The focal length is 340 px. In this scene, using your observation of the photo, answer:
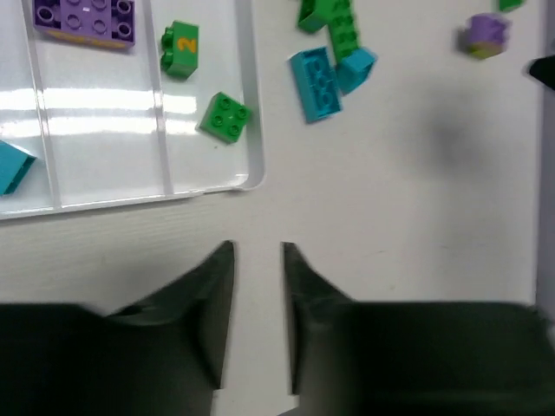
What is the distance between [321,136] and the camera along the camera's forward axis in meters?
0.360

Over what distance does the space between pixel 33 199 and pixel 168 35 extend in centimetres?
15.8

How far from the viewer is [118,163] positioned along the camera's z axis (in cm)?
27.2

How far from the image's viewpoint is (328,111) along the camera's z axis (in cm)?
34.0

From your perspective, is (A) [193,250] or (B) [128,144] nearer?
(B) [128,144]

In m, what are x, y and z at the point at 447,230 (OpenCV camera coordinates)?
(0.244, 0.026, 0.466)

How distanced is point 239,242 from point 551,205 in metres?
0.578

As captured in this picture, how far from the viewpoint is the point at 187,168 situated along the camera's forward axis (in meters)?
0.297

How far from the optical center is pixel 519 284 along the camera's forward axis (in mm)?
562

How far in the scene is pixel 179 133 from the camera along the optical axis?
291mm

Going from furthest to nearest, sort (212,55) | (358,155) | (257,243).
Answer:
(358,155) → (257,243) → (212,55)

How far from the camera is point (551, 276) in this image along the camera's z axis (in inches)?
23.59

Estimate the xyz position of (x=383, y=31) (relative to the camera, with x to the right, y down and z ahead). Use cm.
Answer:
(12.8, -20.5, 38.4)

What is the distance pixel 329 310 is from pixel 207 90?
26.7 cm

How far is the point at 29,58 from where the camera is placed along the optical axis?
237mm

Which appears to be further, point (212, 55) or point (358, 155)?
point (358, 155)

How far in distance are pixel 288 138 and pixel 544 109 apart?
486 mm
